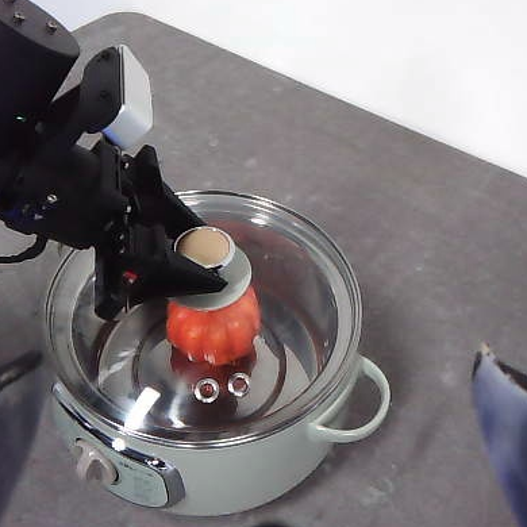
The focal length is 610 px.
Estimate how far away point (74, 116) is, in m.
0.331
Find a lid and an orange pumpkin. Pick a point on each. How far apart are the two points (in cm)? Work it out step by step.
Lid: at (120, 368), depth ≈ 54.5 cm
Orange pumpkin: at (216, 337), depth ≈ 49.5 cm
Difference across the image ≈ 9.6 cm
Depth difference = 54.5 - 49.5 = 5.0 cm
Straight-line distance = √(difference across the image² + depth difference²) = √(9.6² + 5.0²) = 10.8 cm
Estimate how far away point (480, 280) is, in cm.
67.6
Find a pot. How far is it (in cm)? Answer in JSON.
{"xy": [180, 449], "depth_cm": 39.2}
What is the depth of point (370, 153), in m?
0.821
